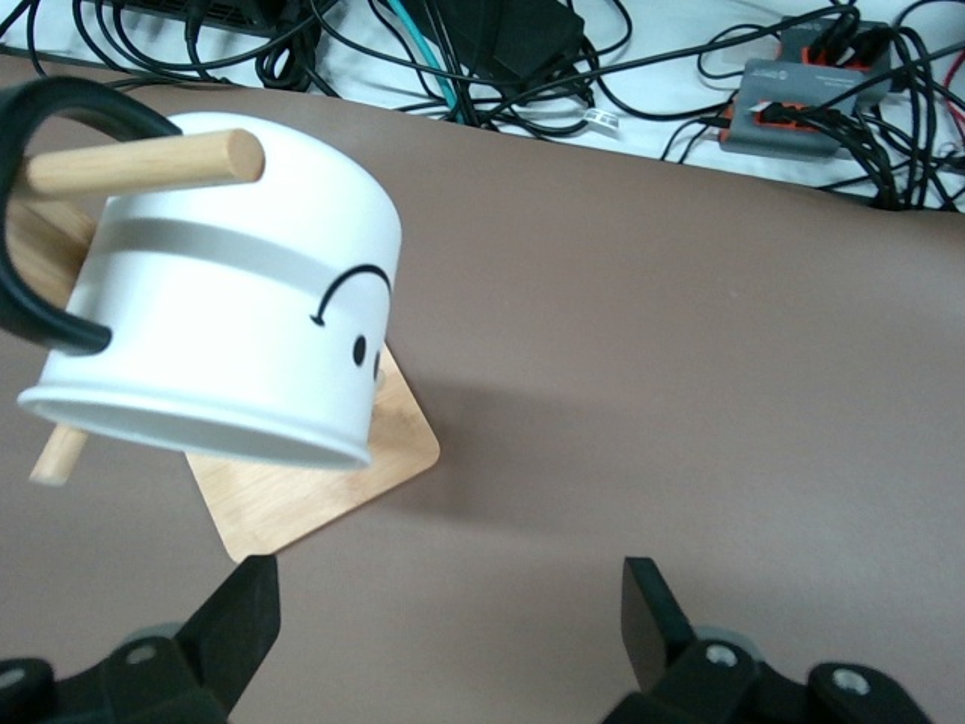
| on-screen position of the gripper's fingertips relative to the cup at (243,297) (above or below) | Below. |
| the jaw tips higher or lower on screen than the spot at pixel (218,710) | Higher. |
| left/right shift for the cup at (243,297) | Left 52 millimeters. |
